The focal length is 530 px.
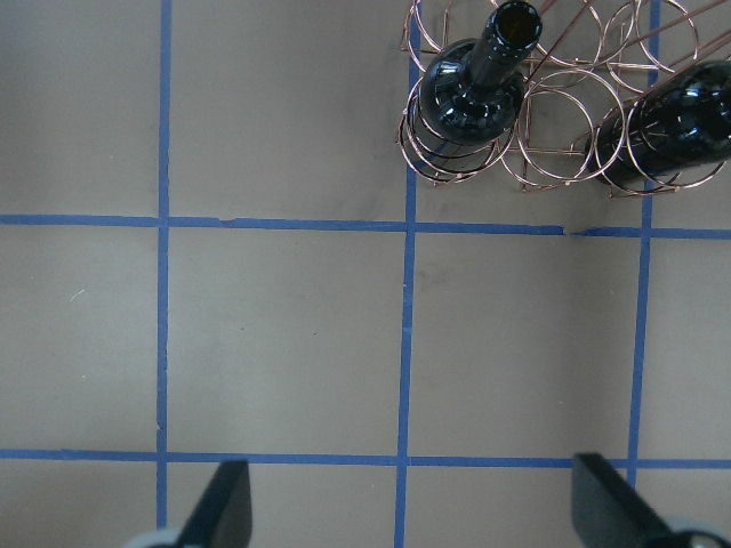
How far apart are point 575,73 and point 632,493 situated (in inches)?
19.44

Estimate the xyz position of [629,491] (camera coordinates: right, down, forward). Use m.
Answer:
(0.060, 0.052, 0.122)

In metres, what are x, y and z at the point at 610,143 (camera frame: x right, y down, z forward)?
(0.205, -0.110, 0.454)

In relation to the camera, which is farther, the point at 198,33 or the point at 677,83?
the point at 198,33

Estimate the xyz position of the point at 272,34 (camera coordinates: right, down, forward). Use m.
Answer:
(-0.097, -0.230, 0.514)

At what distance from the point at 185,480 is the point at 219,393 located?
9.8 cm

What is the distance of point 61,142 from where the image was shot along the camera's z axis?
0.52m

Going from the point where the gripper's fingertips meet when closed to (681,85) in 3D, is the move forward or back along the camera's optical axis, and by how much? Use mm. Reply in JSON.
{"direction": "forward", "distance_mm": 211}

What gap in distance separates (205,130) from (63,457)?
1.190ft

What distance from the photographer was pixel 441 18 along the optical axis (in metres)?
0.52

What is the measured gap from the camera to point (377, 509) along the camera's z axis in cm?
54.8

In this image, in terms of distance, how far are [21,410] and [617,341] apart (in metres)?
0.61

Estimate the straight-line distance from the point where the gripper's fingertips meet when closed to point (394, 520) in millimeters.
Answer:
438

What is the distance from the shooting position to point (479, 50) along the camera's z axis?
0.29 meters

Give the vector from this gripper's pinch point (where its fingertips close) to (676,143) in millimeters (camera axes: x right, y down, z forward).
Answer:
(206, -151, 215)

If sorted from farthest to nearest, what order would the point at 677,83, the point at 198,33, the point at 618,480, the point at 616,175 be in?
1. the point at 198,33
2. the point at 616,175
3. the point at 677,83
4. the point at 618,480

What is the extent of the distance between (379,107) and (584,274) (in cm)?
26.6

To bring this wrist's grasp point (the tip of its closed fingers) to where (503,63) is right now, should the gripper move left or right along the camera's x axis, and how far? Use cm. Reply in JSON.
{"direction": "right", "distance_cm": 5.9}

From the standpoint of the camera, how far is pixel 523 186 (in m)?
0.53

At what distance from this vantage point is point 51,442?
21.10 inches

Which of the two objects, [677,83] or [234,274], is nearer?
[677,83]

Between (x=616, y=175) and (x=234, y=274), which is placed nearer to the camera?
(x=616, y=175)

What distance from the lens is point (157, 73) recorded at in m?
0.51

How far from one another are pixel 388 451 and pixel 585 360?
0.731ft

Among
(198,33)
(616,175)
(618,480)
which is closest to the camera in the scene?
(618,480)

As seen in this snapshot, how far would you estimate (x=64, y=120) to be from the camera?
1.690 feet

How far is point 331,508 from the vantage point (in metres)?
0.55
